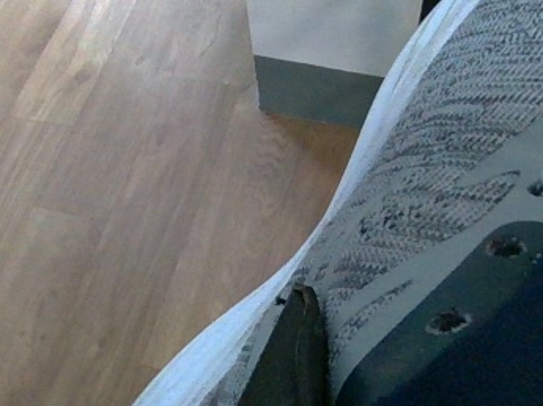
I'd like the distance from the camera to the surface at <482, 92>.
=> 12.1 centimeters
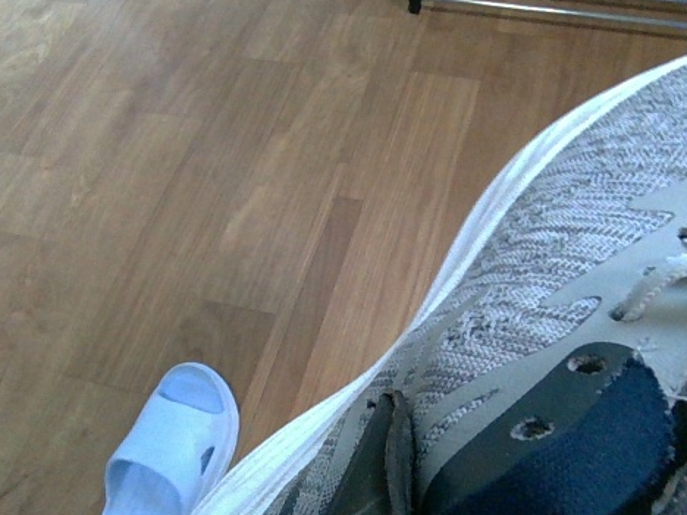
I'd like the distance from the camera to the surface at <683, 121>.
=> 14.5 centimeters
